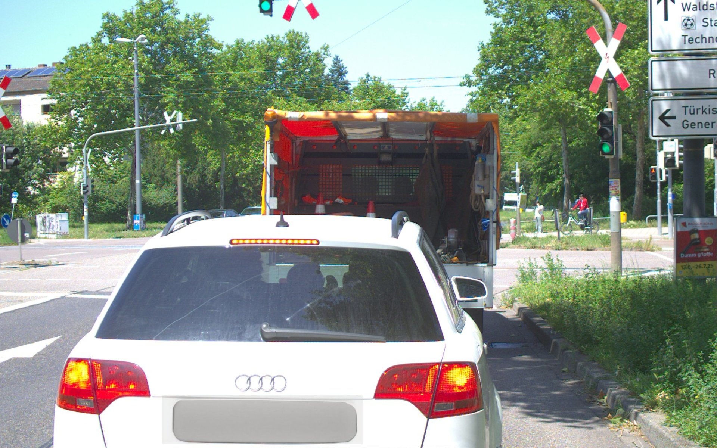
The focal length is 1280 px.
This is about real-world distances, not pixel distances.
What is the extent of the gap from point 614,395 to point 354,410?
576cm

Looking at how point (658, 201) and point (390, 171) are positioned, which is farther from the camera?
point (658, 201)

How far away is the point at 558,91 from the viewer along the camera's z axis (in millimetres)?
60655

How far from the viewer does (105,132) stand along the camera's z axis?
7584cm

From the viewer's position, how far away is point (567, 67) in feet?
213

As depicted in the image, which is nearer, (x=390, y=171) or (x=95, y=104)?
(x=390, y=171)

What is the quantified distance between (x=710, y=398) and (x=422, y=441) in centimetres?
372

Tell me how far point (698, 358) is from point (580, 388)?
1.86 meters

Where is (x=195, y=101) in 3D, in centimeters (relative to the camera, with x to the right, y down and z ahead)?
(-952, -696, 7593)

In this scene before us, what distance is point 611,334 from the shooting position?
11.7 m

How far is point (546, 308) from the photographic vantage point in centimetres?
1636

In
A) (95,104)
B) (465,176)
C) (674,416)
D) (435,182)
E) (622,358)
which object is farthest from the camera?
(95,104)

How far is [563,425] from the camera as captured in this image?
343 inches

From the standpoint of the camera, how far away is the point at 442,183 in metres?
13.5

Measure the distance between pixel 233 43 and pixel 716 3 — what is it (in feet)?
208

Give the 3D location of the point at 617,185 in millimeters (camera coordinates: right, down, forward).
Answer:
(15166, -1951, 74130)

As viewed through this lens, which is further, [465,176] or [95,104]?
[95,104]

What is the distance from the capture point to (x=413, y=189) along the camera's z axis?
1507cm

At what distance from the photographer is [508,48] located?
67.9m

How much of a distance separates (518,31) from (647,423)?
61574mm

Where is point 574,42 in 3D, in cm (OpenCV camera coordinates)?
(1060, -857, 6226)

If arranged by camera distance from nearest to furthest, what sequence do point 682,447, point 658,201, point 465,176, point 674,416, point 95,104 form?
point 682,447 < point 674,416 < point 465,176 < point 658,201 < point 95,104

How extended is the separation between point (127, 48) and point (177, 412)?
74685 millimetres
